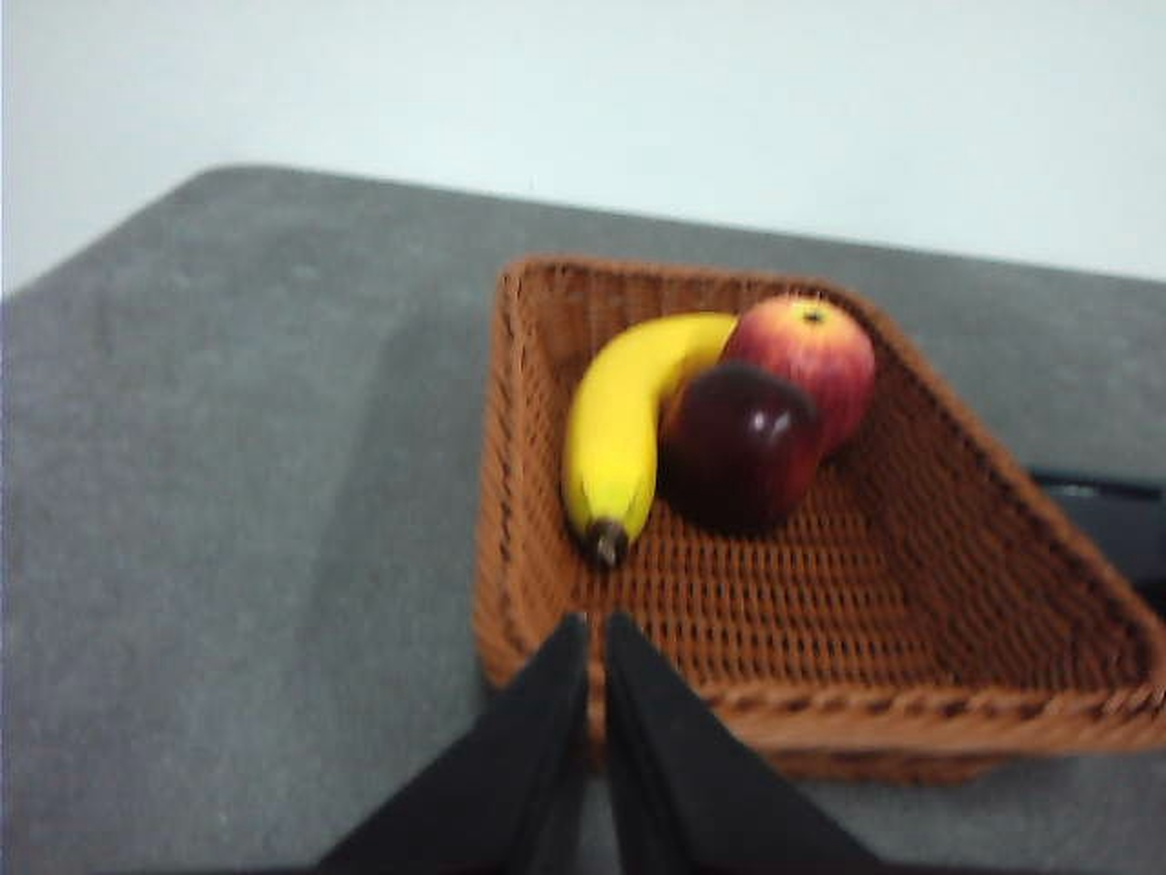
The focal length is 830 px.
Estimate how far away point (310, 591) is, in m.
0.290
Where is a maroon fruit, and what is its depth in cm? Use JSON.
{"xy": [738, 445], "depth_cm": 30.6}
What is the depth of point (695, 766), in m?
0.080
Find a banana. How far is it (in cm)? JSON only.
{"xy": [614, 429], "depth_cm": 31.4}
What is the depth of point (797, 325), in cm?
35.5
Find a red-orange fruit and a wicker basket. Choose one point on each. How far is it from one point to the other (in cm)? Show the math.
Red-orange fruit: at (802, 356), depth ≈ 34.3 cm
Wicker basket: at (547, 602), depth ≈ 24.7 cm
Offset in the image plane ≈ 13.0 cm
Depth offset = 34.3 - 24.7 = 9.6 cm
Distance = √(offset in the image plane² + depth offset²) = √(13.0² + 9.6²) = 16.2 cm
